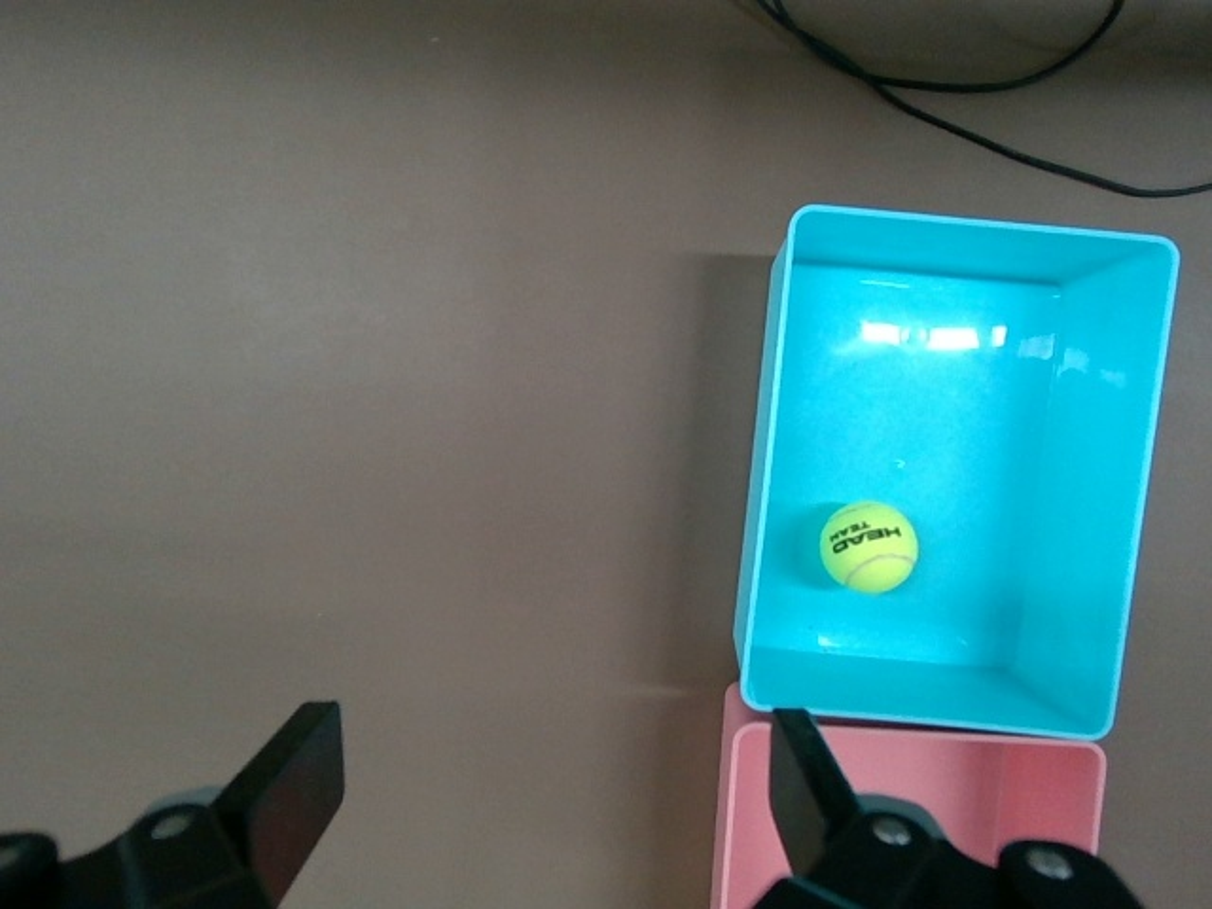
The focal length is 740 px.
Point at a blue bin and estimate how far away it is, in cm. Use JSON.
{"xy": [961, 370], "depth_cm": 55.4}
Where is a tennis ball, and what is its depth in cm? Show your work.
Pixel: (868, 540)
Edge pixels: (820, 548), (917, 548)
Apparent size = 917 - 820 = 97 px
Physical size ≈ 6.4 cm
Distance from the camera = focal length · physical size / apparent size = 740 · 6.4 / 97 = 48.8 cm
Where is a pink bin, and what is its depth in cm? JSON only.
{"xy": [995, 790], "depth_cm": 56.7}
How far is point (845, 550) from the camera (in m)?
0.509
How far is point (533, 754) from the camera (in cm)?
57.5
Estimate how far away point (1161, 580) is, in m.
0.558
